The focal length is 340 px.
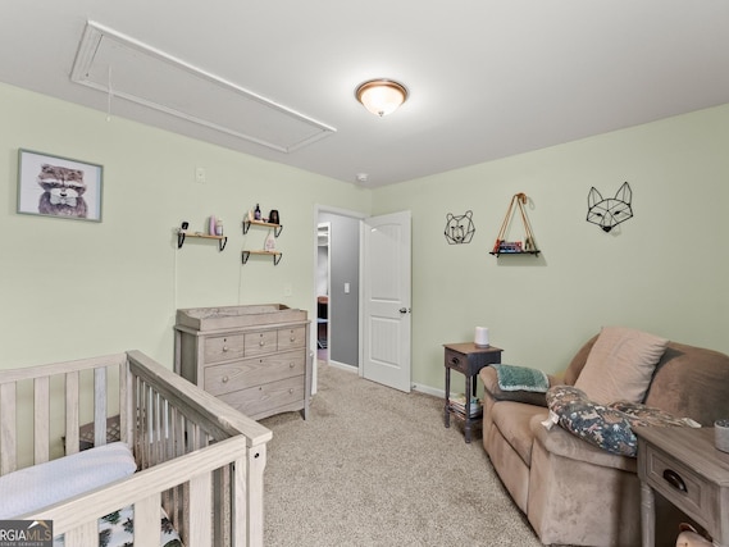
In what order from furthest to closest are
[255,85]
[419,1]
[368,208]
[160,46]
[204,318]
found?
1. [368,208]
2. [204,318]
3. [255,85]
4. [160,46]
5. [419,1]

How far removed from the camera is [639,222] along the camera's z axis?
2.34 meters

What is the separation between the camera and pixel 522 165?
2.97m

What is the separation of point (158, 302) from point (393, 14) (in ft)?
8.11

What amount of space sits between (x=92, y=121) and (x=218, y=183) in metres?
0.87

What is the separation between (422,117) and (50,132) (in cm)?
237

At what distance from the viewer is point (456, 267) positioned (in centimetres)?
345

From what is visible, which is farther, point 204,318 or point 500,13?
point 204,318

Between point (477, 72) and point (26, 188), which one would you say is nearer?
point (477, 72)

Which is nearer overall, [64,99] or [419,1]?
[419,1]

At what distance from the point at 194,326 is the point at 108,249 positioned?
0.77 metres

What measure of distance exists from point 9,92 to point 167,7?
1437 mm

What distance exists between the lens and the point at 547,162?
9.21 feet

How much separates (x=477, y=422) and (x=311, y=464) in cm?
132

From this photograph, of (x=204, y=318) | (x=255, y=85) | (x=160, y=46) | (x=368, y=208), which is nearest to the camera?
(x=160, y=46)

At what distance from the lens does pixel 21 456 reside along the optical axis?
2.11 m

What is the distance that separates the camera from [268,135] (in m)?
2.74

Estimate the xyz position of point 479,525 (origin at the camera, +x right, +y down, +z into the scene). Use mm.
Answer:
(590, 1283, 1719)

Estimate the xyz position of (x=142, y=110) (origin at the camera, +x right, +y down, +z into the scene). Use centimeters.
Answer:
(-149, -110, 240)

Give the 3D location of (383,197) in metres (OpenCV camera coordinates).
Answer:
(0.25, -0.92, 4.19)

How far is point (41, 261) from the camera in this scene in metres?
2.24

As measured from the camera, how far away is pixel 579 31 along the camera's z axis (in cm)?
148

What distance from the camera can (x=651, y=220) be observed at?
2286mm
